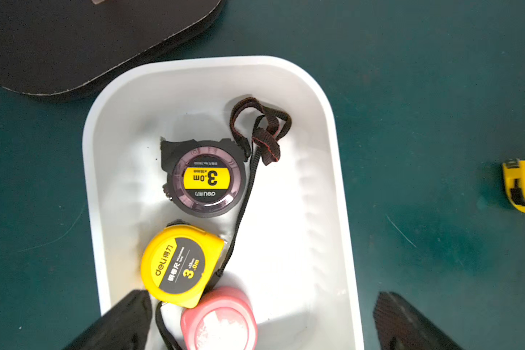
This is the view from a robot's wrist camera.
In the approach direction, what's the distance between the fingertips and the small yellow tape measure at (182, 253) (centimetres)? 7.8 cm
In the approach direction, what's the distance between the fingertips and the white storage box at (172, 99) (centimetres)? 13.6 cm
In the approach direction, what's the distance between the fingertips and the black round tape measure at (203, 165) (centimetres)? 10.2 cm
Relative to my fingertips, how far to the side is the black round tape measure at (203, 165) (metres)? Left 0.045 m
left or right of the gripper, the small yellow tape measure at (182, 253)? Left
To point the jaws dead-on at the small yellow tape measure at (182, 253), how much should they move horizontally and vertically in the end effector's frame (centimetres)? Left 6.3 cm, down 5.1 cm
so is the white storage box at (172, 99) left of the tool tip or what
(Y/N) Y
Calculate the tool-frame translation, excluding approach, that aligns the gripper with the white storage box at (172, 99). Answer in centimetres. Left 7.4 cm, up 4.7 cm
